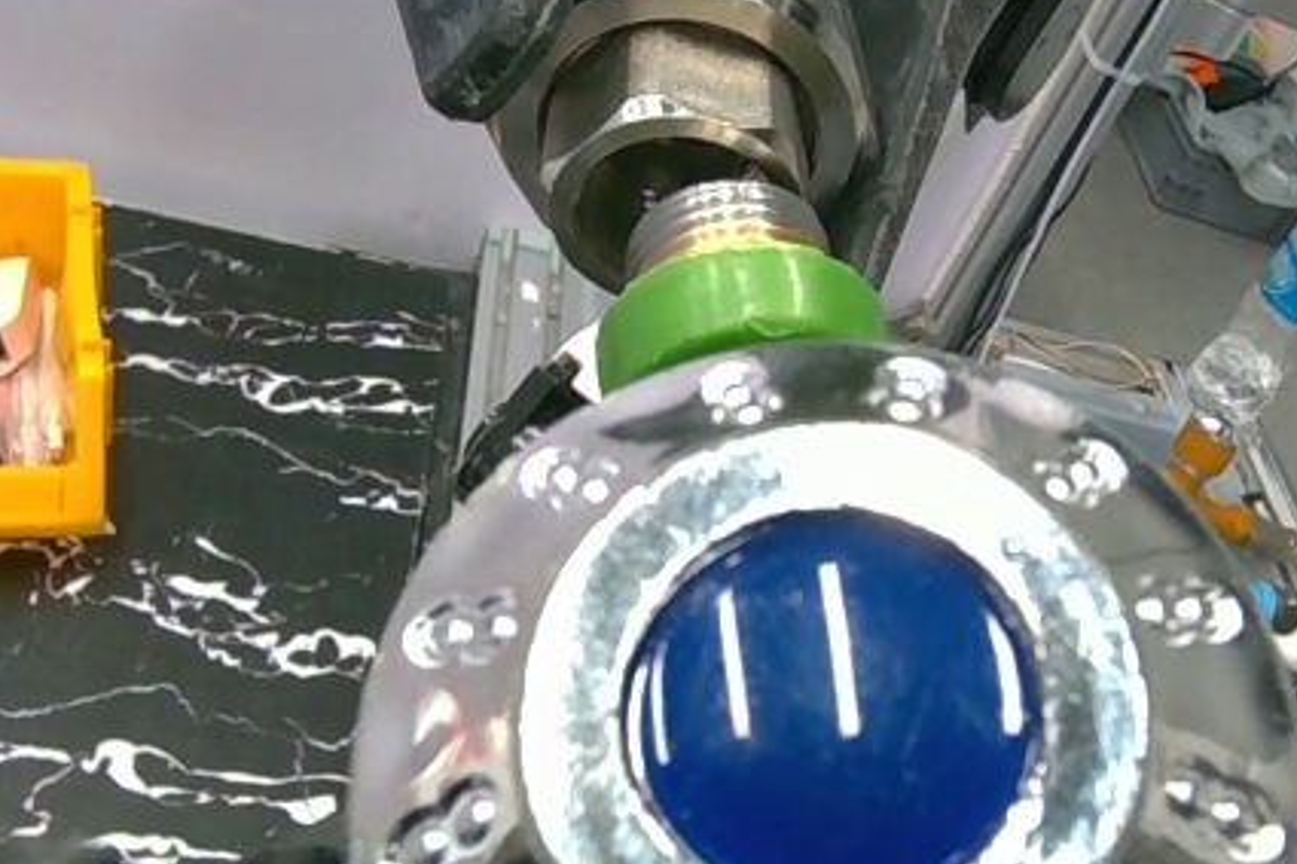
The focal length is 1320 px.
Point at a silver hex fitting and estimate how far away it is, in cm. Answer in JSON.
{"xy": [697, 83], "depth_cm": 12.6}
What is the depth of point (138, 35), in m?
0.676
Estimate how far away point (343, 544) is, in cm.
61.6
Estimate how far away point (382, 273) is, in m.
0.749
